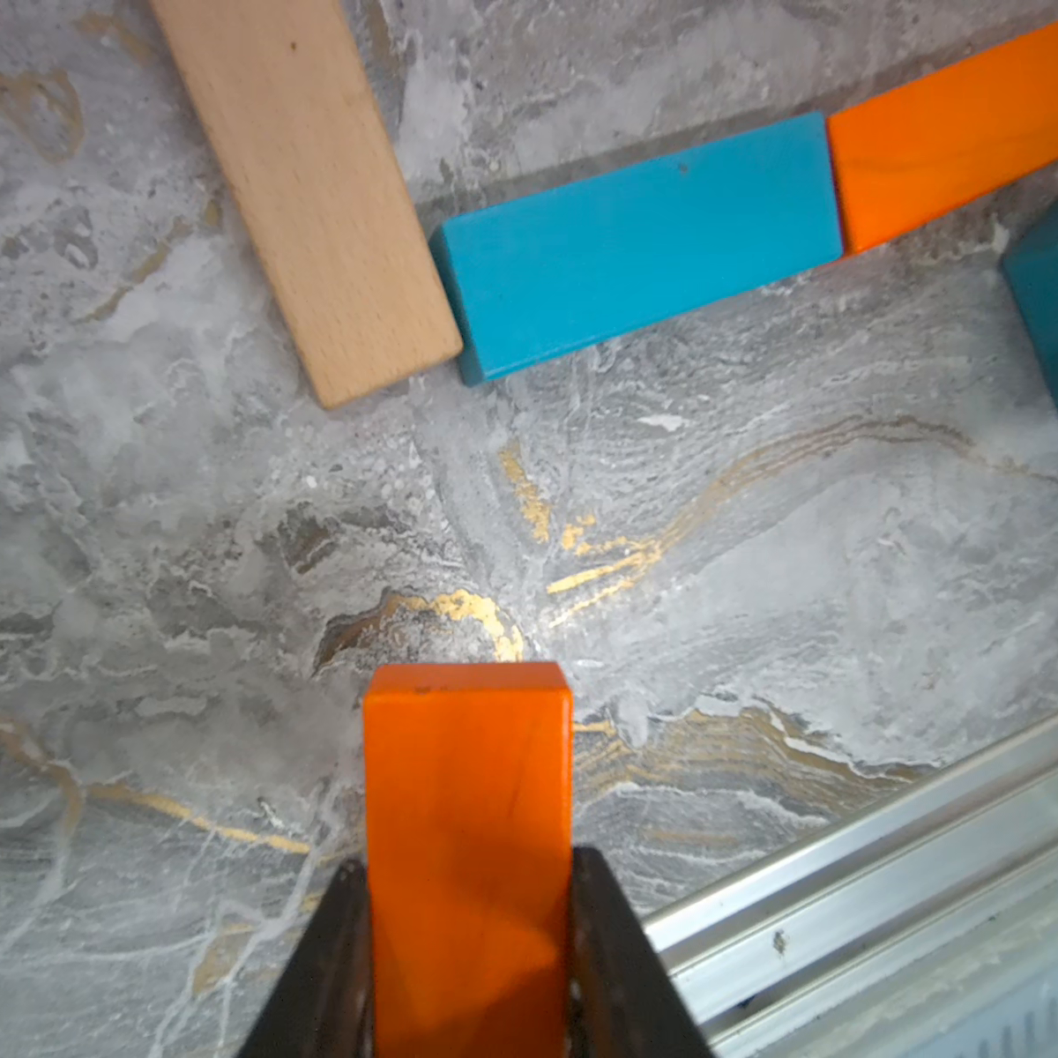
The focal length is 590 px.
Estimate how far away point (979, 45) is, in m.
0.16
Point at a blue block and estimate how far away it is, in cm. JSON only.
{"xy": [637, 242], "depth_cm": 12.7}
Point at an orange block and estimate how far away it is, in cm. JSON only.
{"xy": [974, 121], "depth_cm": 14.3}
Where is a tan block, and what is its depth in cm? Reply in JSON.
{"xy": [314, 184], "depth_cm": 10.7}
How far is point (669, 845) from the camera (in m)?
0.17
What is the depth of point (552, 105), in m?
0.13
